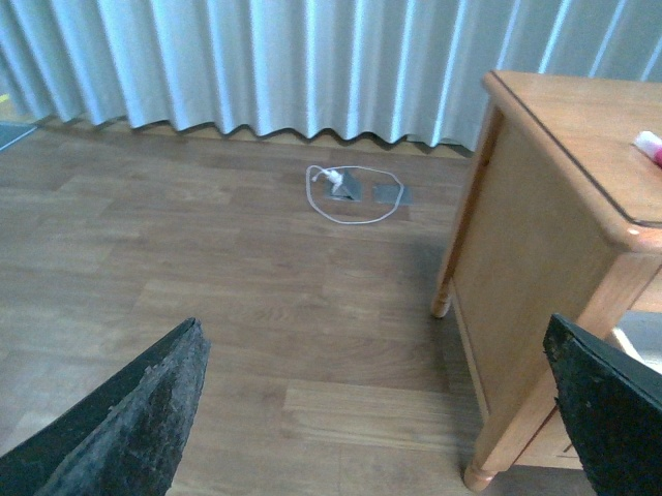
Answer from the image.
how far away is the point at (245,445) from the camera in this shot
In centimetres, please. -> 68
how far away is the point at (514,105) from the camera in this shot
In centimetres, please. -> 51
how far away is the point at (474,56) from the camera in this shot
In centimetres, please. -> 144
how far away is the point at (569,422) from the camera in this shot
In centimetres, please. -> 9
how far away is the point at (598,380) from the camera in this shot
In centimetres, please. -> 8
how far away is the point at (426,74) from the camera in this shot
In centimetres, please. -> 149
